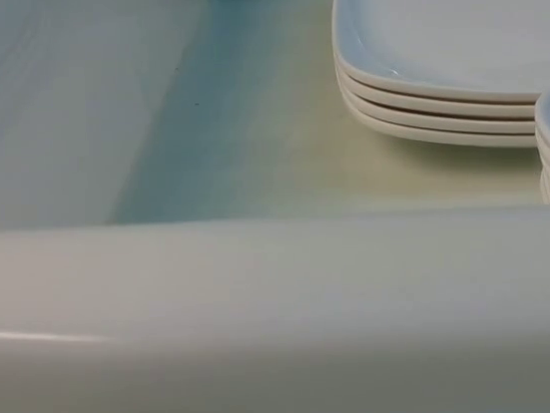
Question: Please compute the straight-line distance between the spot at (255, 125) and the spot at (406, 10). Use millimeters. Reply in plain English.
Answer: They're about 104 mm apart.

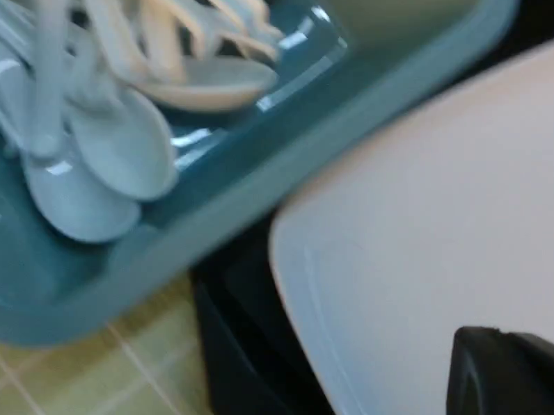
Question: Please compute the straight-line distance between the spot at (228, 407) and the spot at (138, 94). Use millimeters. Reply in plain English.
Answer: They're about 143 mm apart.

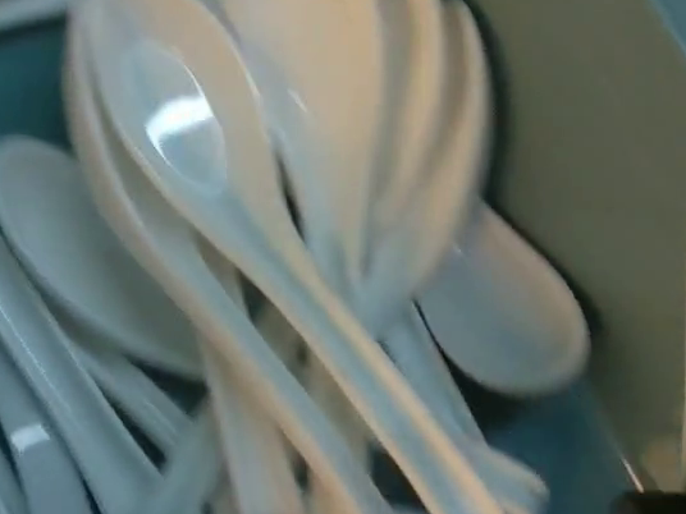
Question: Please compute the straight-line distance between the spot at (567, 186) and the spot at (469, 513). Use millimeters. Reply in plain English.
Answer: They're about 95 mm apart.

